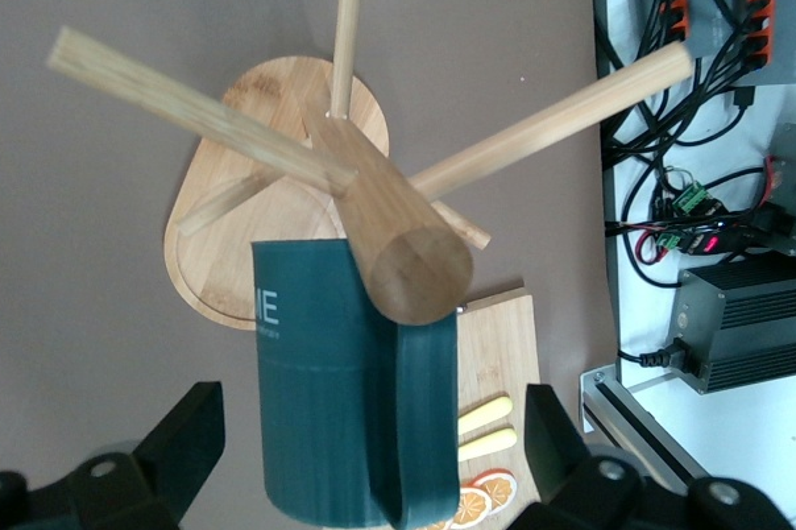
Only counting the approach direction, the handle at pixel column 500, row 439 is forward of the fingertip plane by 320 millimeters.
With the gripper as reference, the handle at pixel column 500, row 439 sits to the right.
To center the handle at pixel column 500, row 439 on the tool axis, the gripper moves 102 millimeters to the right and 181 millimeters down.
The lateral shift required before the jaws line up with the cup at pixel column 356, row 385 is 5 millimeters to the left.
